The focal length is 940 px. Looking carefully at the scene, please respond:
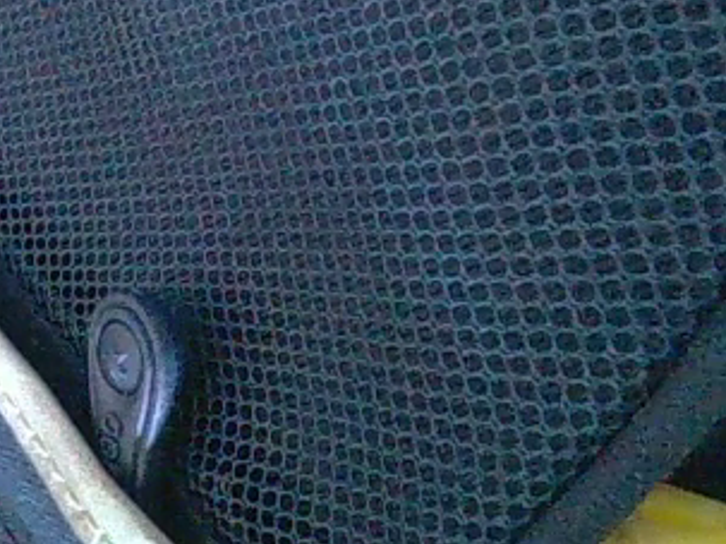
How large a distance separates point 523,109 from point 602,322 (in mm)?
18

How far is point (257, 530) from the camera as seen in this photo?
96mm

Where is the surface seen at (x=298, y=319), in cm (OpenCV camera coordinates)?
(-0.7, 0.5, 9.5)

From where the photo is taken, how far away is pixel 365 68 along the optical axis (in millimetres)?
88

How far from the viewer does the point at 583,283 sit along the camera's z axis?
0.079 m

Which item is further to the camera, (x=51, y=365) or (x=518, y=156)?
(x=51, y=365)

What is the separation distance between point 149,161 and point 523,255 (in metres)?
0.043

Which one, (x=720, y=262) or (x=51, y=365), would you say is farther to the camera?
(x=51, y=365)

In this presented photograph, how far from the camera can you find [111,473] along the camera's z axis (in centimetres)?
10.0

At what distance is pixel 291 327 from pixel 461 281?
0.020 meters

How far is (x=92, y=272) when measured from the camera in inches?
4.22

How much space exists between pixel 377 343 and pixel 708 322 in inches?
1.14

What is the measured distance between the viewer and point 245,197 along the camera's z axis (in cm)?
9.6

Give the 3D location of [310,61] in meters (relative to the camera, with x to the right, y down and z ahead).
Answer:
(-0.005, -0.020, 0.090)

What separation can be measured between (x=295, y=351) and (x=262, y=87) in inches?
1.05

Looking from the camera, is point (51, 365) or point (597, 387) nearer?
point (597, 387)

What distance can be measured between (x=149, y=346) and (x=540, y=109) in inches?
1.76

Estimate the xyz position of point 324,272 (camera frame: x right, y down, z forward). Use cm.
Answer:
(-0.4, 0.0, 9.3)

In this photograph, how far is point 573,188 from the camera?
78 mm

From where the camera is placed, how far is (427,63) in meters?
0.084

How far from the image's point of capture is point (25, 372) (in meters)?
0.105
